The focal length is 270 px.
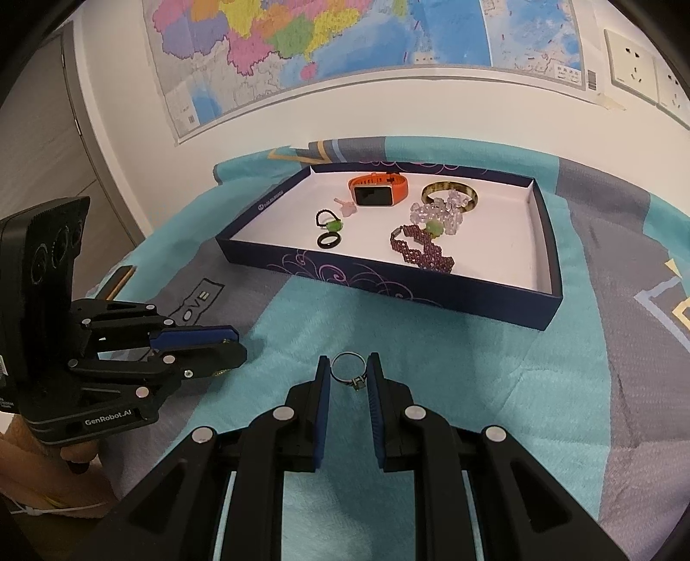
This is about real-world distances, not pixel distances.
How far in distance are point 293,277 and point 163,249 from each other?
0.28 metres

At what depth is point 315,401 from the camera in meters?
0.09

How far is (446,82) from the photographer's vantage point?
0.25 m

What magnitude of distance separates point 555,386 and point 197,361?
20.4 centimetres

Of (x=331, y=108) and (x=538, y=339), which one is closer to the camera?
(x=538, y=339)

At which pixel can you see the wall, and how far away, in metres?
(352, 108), 0.336 metres

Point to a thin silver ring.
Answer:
(347, 372)

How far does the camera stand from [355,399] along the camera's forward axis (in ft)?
0.45

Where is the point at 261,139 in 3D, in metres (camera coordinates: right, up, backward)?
(-0.176, 0.328, -0.453)

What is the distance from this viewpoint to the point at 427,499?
0.04m

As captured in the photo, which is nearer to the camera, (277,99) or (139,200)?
(277,99)

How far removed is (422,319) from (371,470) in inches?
3.83

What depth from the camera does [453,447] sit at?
0.199 feet

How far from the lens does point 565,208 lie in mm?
207

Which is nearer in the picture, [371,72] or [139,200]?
[371,72]

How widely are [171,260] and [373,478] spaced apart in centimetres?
35.2

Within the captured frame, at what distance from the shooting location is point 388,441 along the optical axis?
0.229ft

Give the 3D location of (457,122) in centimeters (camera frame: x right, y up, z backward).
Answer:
(15.3, 24.3, -28.3)

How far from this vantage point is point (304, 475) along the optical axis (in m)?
0.11
